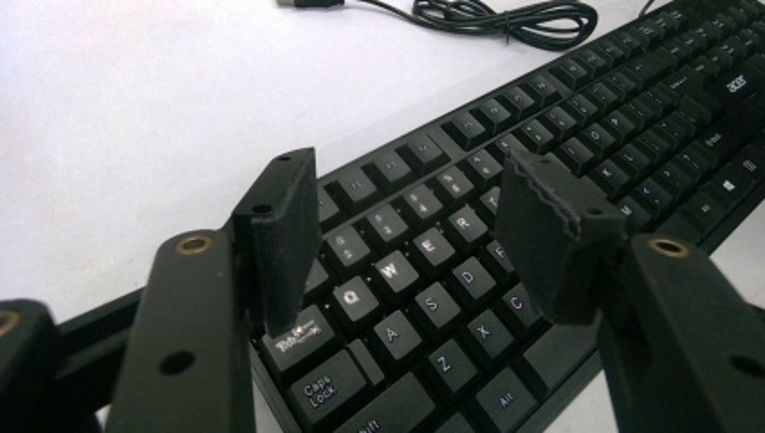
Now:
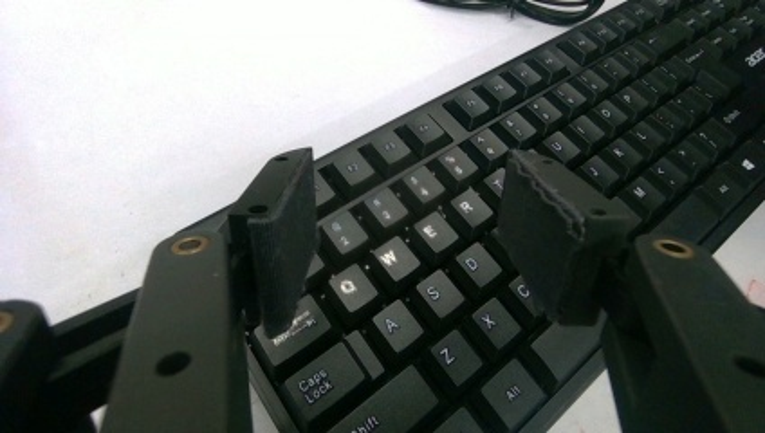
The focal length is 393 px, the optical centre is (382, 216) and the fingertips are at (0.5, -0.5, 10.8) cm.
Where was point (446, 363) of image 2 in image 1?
[443, 370]
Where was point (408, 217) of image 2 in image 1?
[408, 232]
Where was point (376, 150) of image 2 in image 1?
[378, 168]
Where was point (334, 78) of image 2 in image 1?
[338, 99]
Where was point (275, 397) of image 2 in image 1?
[280, 401]
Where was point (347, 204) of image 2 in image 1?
[350, 219]
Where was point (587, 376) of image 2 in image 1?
[577, 383]
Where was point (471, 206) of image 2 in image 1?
[467, 222]
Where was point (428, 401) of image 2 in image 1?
[425, 406]
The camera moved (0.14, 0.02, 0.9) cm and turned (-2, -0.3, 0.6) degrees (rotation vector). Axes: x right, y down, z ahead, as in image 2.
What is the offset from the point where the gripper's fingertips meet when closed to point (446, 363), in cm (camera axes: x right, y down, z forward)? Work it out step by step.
Match in image 1: (443, 370)
Lens distortion: small
Corrected for the turn = (443, 370) rotated by (2, 0.3, -0.6) degrees = (446, 354)
Parallax in y = 354 - 363 = -9 px, too small to triangulate
Depth ≈ 12.6 cm
Right of the camera = (x - centre x) * depth / focal length = (446 - 382) * 12.6 / 393 = 2.1 cm
Down from the camera = (y - centre y) * depth / focal length = (363 - 216) * 12.6 / 393 = 4.7 cm
Offset = (right, down, depth) - fingertips = (2.1, 4.7, 12.6) - (0.5, -0.5, 10.8) = (1.6, 5.2, 1.8) cm
Between the fingers? no
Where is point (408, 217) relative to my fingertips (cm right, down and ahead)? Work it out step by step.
Match in image 1: (408, 232)
Lens distortion: small
Corrected for the turn = (408, 232) rotated by (2, 0.3, -0.6) degrees = (410, 218)
Parallax in x = 410 - 408 = 2 px, too small to triangulate
Depth ≈ 15.1 cm
Right of the camera = (x - centre x) * depth / focal length = (408 - 382) * 15.1 / 393 = 1.0 cm
Down from the camera = (y - centre y) * depth / focal length = (217 - 216) * 15.1 / 393 = 0.0 cm
Offset = (right, down, depth) - fingertips = (1.0, 0.0, 15.1) - (0.5, -0.5, 10.8) = (0.5, 0.5, 4.3) cm
Between the fingers? no
